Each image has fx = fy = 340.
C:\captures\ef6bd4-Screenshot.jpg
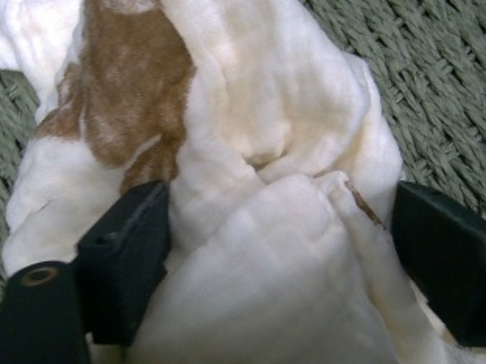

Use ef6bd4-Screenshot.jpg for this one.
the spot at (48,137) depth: 0.095 m
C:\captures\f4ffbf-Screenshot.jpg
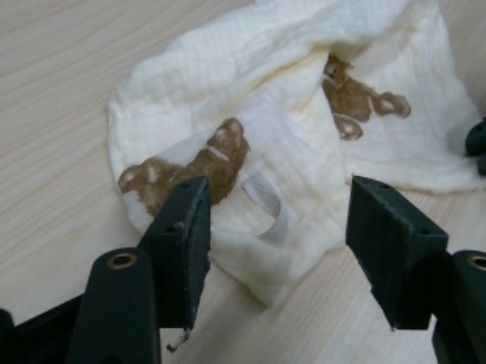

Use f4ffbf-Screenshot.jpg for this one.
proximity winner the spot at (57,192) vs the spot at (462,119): the spot at (57,192)
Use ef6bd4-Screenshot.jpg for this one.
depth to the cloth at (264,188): 0.084 m
